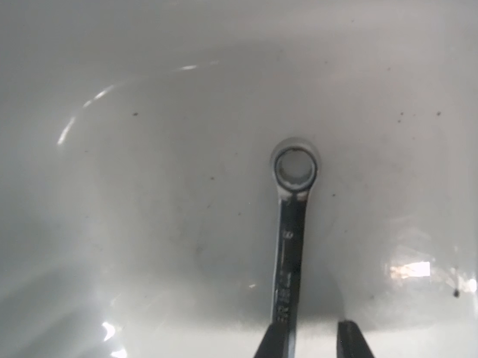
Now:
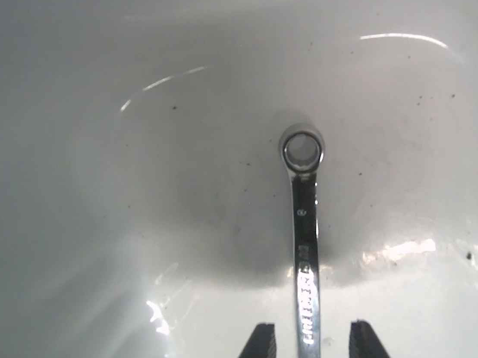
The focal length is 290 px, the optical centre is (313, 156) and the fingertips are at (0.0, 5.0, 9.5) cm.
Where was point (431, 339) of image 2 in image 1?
out of view
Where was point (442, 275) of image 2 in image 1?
[427, 312]
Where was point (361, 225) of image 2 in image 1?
[336, 252]
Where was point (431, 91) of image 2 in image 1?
[413, 107]
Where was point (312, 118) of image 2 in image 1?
[299, 132]
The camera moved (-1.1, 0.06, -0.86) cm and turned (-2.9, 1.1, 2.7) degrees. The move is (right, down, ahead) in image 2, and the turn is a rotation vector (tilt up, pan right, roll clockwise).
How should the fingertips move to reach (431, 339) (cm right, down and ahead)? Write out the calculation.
In image 1: out of view, so can't triangulate
Depth by eye ≈ 12.1 cm
Right of the camera ≈ 4.9 cm
Down from the camera ≈ 7.1 cm
From the fingertips = (right, down, depth) - fingertips = (4.9, 7.1, 12.1) - (0.0, 5.0, 9.5) = (4.9, 2.1, 2.6) cm
Between the fingers? no
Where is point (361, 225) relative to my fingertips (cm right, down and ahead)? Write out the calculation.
In image 1: (336, 252)
Lens distortion: small
Corrected for the turn = (336, 252) rotated by (2.9, -1.1, -2.7) degrees = (334, 235)
Shift in x = 334 - 361 = -27 px
Pixels from centre = 334 - 313 = 21 px
Depth = (focal length · move right - pixels from centre · move ahead) / shift = (290 · (-1.1) - 21 · (-0.86)) / (-27) = (-319 - (-18.06)) / (-27) = -300.94 / (-27) = 11.1 cm
Right of the camera = (x - centre x) · depth / focal length = (361 - 313) · 11.1 / 290 = 1.8 cm
Down from the camera = (y - centre y) · depth / focal length = (225 - 156) · 11.1 / 290 = 2.6 cm
From the fingertips = (right, down, depth) - fingertips = (1.8, 2.6, 11.1) - (0.0, 5.0, 9.5) = (1.8, -2.4, 1.6) cm
Between the fingers? no
